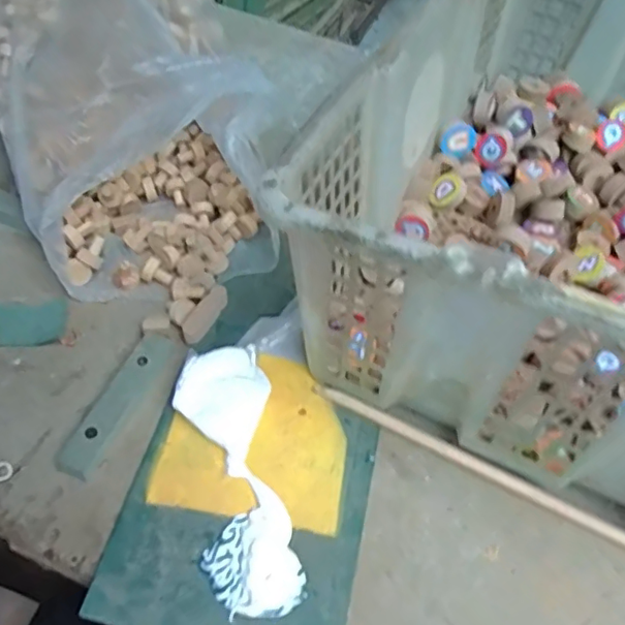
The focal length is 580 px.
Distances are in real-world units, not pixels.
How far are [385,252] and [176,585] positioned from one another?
223 millimetres

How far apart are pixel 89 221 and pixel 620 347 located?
1.233 feet

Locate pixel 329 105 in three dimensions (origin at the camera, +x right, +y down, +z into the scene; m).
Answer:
(0.009, -0.114, 0.334)

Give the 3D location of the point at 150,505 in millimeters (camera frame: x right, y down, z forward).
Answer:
(-101, 120, 351)

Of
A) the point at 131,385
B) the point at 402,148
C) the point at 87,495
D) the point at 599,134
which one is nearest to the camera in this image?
the point at 87,495

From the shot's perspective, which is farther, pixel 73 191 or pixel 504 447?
pixel 73 191

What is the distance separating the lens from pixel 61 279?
436 millimetres

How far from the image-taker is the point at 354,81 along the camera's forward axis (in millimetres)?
349

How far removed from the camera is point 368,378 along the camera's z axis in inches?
14.84

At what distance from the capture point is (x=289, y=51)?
68.2 centimetres

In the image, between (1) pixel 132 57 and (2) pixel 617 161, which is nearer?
(1) pixel 132 57

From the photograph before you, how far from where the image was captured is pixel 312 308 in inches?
13.57

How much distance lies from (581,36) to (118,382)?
53.7cm

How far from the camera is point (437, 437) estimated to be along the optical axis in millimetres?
398

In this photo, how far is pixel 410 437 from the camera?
0.40 meters

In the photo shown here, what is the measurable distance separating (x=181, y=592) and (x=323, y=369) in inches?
6.46

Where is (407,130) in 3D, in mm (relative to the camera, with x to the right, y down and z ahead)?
(71, -136, 455)

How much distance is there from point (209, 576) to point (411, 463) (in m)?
0.15

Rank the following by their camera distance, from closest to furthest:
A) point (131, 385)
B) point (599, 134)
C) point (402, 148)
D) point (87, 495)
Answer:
point (87, 495) < point (131, 385) < point (402, 148) < point (599, 134)

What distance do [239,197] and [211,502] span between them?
0.803ft

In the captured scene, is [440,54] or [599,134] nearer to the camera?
[440,54]

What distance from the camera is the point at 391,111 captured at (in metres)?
0.40

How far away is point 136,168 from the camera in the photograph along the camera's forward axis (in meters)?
0.49
